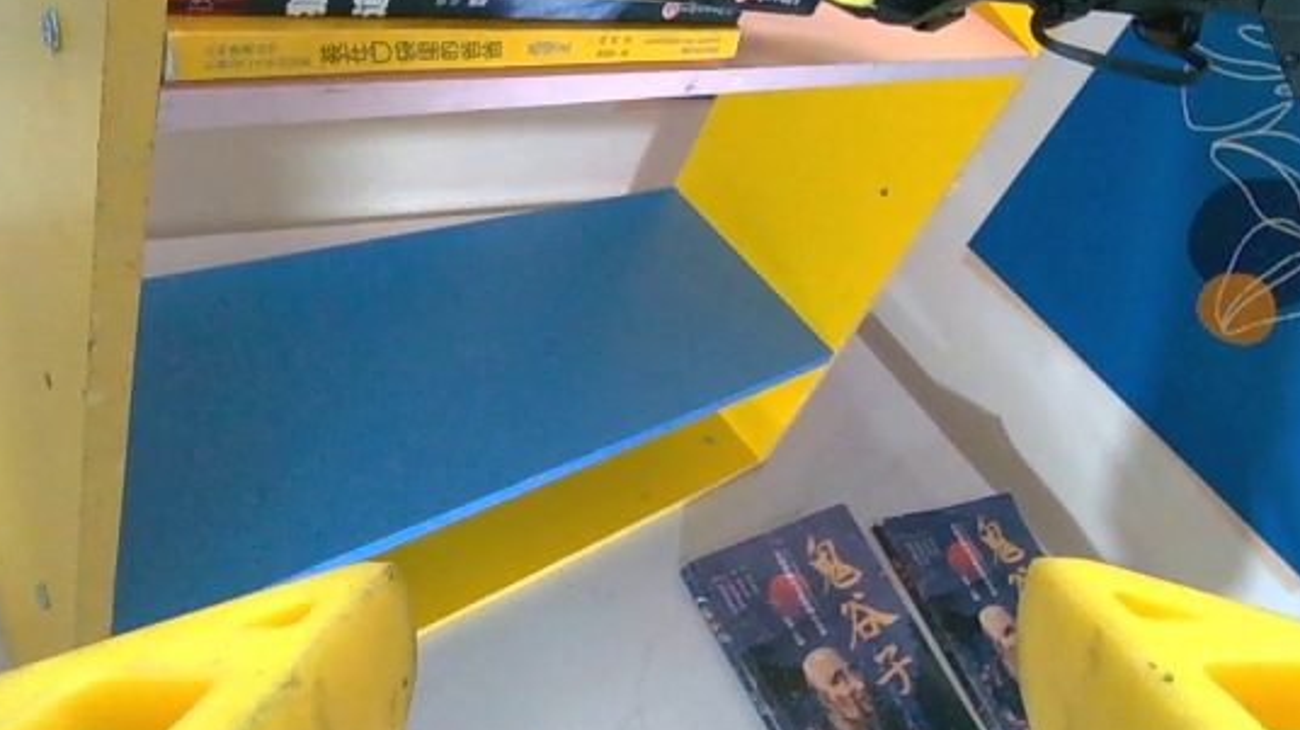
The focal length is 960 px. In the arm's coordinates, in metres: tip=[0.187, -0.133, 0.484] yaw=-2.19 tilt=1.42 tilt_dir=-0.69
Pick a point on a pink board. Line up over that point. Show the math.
Pink board: at (845, 61)
Spot straight below the gripper: below the image
Error right in the image ≈ 0.094 m
Error up in the image ≈ 0.344 m
Image right, in the arm's axes = (cos(yaw), sin(yaw)) = (cos(-2.19), sin(-2.19)) = (-0.580, -0.814)
Image up, in the arm's axes = (-sin(yaw), cos(yaw)) = (0.814, -0.580)
Move = error right × image right + error up × image up = 0.094 × (-0.580, -0.814) + 0.344 × (0.814, -0.580) = (0.225, -0.276) m
New position = tip + move = (0.187, -0.133) + (0.225, -0.276) = (0.412, -0.409) m
Distance to move = √(0.225² + (-0.276)²) = 0.356 m
Lined up already (within 0.02 m)? 0.356 ≥ 0.02, so no
